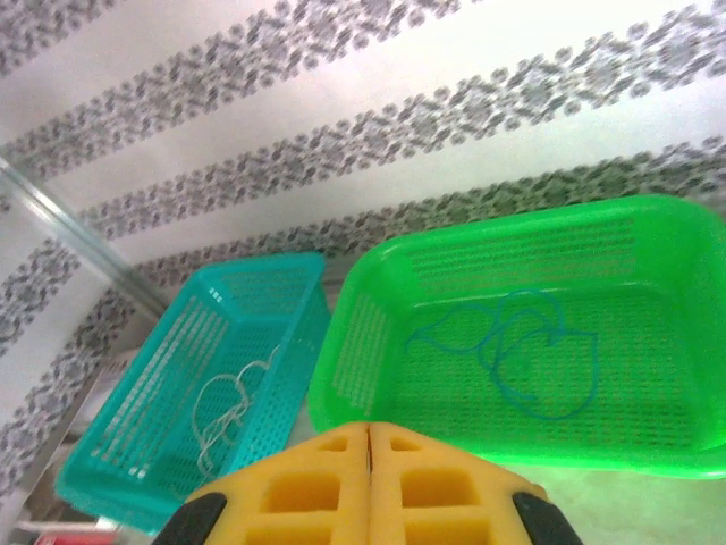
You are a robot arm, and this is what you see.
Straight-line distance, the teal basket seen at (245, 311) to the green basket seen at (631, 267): 54.3 centimeters.
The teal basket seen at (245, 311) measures 35.5 centimeters across.
